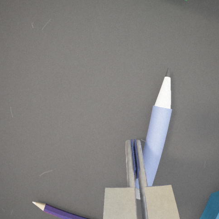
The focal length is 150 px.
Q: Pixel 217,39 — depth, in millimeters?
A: 105 mm
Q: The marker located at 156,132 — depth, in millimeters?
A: 94 mm
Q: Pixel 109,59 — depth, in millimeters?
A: 98 mm
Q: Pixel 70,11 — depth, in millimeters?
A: 91 mm
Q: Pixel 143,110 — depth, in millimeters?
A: 104 mm
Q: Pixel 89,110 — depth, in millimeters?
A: 100 mm
